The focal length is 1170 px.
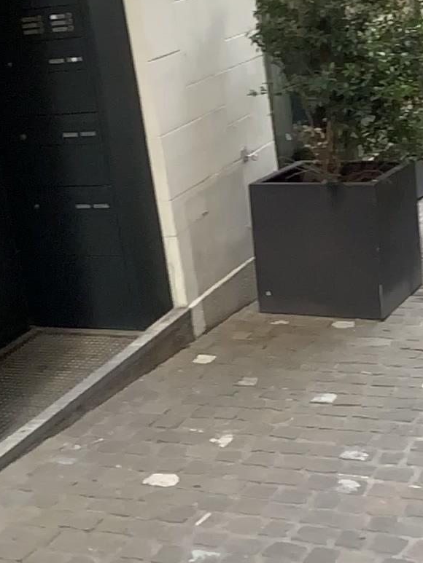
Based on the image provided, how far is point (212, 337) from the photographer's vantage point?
16.3 ft

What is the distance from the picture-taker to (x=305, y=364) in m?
4.55

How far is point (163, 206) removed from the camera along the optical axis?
482cm

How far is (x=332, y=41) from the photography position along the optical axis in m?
4.80

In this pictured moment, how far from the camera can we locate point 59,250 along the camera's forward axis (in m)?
4.87

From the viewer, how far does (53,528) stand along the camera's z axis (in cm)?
339

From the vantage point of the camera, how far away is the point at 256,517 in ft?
11.0

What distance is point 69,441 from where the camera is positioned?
4039 mm

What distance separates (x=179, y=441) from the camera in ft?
13.0
